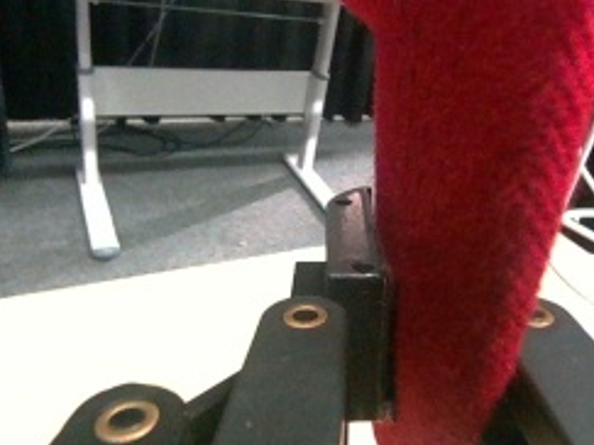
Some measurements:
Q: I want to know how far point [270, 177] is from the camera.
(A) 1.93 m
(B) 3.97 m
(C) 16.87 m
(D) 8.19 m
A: A
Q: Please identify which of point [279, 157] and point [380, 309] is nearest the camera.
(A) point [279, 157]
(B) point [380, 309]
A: B
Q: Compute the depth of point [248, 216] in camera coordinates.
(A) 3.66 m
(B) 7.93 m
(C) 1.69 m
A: C
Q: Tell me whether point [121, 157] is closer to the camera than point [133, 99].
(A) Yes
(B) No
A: B
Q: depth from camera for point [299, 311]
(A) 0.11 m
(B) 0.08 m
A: B
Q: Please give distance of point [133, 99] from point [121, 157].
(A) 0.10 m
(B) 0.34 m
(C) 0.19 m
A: B
